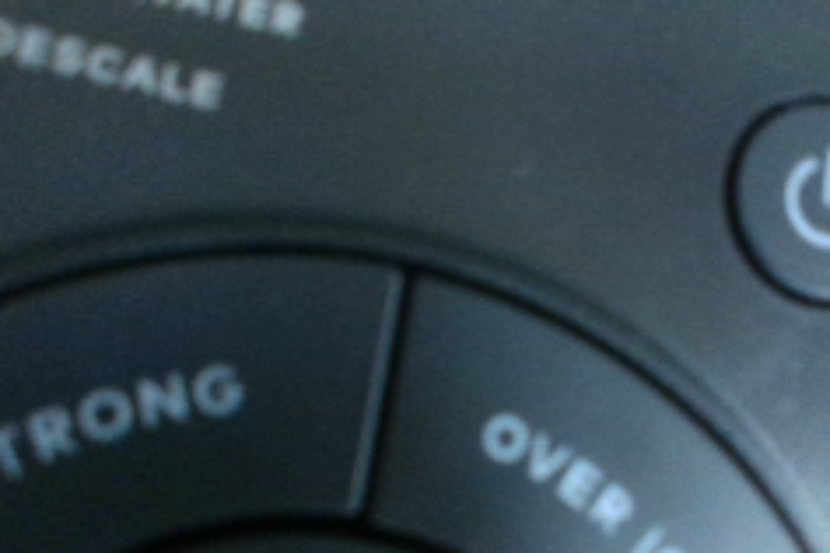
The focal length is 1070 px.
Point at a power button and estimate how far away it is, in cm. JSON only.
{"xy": [828, 204], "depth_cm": 6.2}
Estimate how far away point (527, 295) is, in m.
0.057
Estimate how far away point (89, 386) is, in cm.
5.0
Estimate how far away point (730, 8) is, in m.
0.062
